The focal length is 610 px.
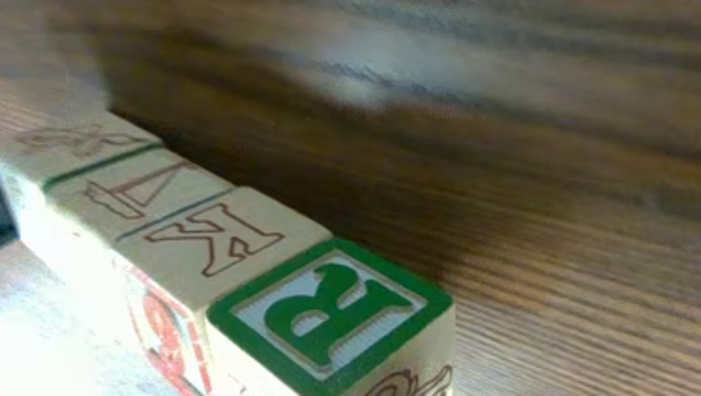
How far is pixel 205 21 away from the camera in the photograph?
133mm

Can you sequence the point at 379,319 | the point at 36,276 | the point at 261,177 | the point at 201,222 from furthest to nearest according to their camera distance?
the point at 36,276 → the point at 261,177 → the point at 201,222 → the point at 379,319

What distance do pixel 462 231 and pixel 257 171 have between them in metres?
0.05

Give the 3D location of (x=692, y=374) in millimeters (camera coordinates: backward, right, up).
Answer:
(-90, 54, -28)

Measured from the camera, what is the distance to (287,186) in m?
0.14

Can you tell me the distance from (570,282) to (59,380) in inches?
11.91

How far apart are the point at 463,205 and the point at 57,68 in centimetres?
13.5

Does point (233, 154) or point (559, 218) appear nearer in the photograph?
point (559, 218)

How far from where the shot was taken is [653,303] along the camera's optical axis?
0.294ft

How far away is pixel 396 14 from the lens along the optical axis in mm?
100

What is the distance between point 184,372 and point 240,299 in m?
0.02

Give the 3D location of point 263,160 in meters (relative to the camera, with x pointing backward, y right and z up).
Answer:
(-0.139, -0.019, 0.008)

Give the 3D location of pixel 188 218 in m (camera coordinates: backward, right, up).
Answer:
(-0.122, -0.031, -0.004)

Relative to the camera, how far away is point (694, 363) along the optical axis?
0.292ft

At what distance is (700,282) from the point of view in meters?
0.08

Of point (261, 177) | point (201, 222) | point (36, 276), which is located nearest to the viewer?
point (201, 222)

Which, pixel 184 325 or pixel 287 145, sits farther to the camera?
pixel 287 145

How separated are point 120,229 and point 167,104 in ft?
0.14

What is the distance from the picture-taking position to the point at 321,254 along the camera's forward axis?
109 mm

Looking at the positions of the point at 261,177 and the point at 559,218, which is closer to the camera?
the point at 559,218

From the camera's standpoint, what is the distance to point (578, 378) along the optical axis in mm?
105

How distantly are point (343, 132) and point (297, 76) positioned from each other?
0.048 feet

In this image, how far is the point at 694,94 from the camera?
7.5 centimetres
